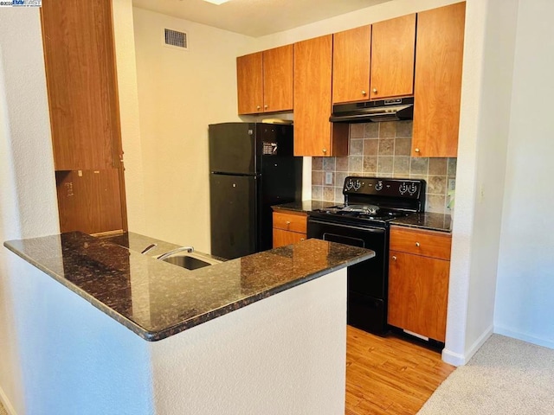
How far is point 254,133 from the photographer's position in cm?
339

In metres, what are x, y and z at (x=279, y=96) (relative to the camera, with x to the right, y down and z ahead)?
(0.02, -1.03, 3.61)

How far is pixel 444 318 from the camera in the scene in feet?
8.57

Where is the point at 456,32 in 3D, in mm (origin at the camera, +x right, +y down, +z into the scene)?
(1156, -1128, 2496)

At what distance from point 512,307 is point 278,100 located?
258 centimetres

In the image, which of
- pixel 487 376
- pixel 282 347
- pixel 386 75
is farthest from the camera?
pixel 386 75

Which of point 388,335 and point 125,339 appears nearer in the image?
point 125,339

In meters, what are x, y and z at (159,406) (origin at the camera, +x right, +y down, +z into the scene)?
(-0.27, 0.45, 0.88)

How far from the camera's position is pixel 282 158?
364 cm

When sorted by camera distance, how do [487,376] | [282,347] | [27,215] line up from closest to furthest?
[282,347], [27,215], [487,376]

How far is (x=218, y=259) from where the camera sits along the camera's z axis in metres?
1.90

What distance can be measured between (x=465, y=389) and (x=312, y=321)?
1.56m

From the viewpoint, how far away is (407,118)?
111 inches

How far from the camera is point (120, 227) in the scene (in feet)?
7.54

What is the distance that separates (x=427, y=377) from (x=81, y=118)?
7.98 feet

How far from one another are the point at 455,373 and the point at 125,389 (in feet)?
7.19

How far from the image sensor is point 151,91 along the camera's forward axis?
10.9 ft

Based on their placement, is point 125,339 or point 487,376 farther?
point 487,376

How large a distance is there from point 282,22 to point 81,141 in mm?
2429

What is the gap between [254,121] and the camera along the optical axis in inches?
166

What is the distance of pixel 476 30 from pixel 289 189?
202cm

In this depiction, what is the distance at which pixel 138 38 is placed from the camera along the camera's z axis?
318 cm
